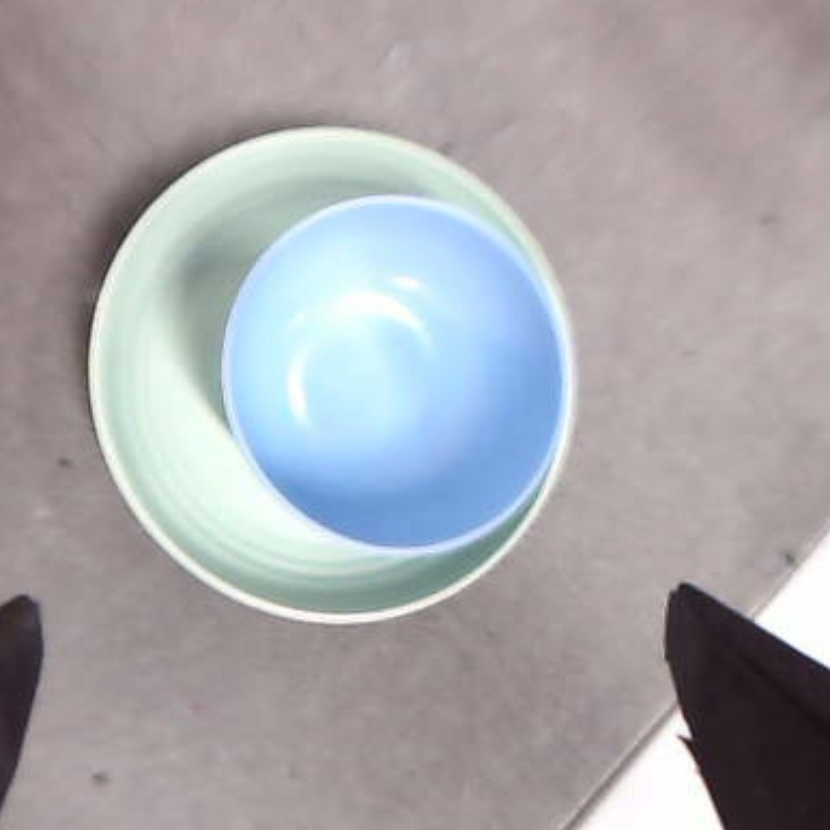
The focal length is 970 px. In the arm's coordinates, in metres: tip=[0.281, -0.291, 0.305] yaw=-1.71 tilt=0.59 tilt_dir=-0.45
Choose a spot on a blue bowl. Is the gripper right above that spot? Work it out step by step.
Blue bowl: at (396, 360)
Where the gripper would land: (225, 597)
Error right in the picture ≈ 0.071 m
Error up in the picture ≈ 0.098 m
Picture right, in the arm's axes = (cos(yaw), sin(yaw)) = (cos(-1.71), sin(-1.71)) = (-0.139, -0.990)
Picture up, in the arm's axes = (-sin(yaw), cos(yaw)) = (0.990, -0.139)
Move = error right · picture right + error up · picture up = 0.071 · (-0.139, -0.990) + 0.098 · (0.990, -0.139) = (0.087, -0.084) m
Goal = tip + move = (0.281, -0.291) + (0.087, -0.084) = (0.368, -0.375) m
Distance to move = √(0.087² + (-0.084)²) = 0.121 m
Lined up (within 0.02 m)? 0.121 ≥ 0.02, so no
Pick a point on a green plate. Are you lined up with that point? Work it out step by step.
Green plate: at (181, 469)
Where the gripper would land: (225, 597)
Error right in the picture ≈ -0.018 m
Error up in the picture ≈ 0.050 m
Picture right, in the arm's axes = (cos(yaw), sin(yaw)) = (cos(-1.71), sin(-1.71)) = (-0.139, -0.990)
Picture up, in the arm's axes = (-sin(yaw), cos(yaw)) = (0.990, -0.139)
Move = error right · picture right + error up · picture up = -0.018 · (-0.139, -0.990) + 0.050 · (0.990, -0.139) = (0.052, 0.011) m
Goal = tip + move = (0.281, -0.291) + (0.052, 0.011) = (0.333, -0.280) m
Distance to move = √(0.052² + 0.011²) = 0.053 m
Lined up (within 0.02 m)? 0.053 ≥ 0.02, so no
